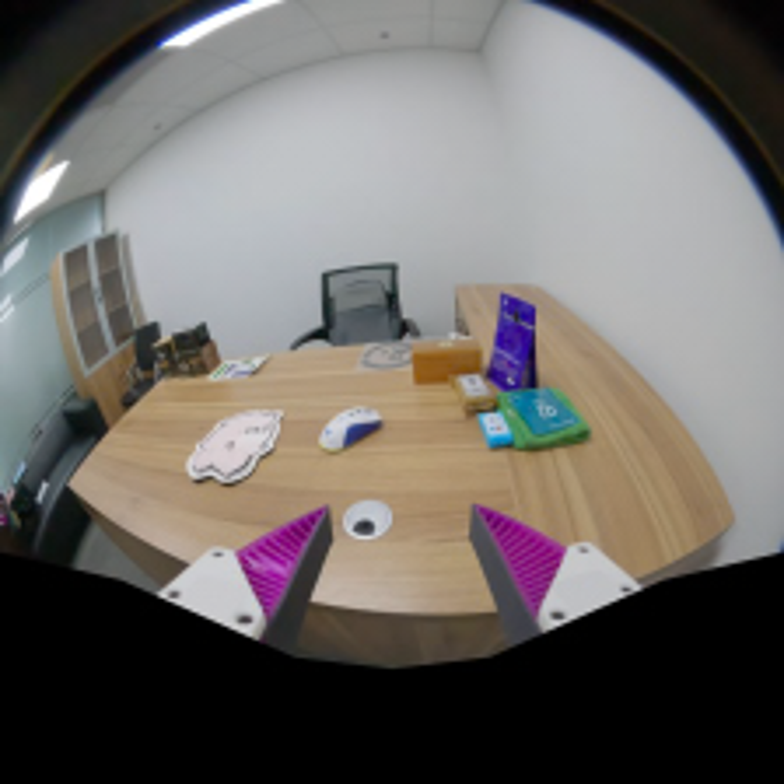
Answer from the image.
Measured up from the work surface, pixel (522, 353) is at 9.2 cm.
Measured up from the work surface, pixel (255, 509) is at 0.0 cm.
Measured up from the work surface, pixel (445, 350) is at 7.6 cm.
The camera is 34.5 cm above the work surface.
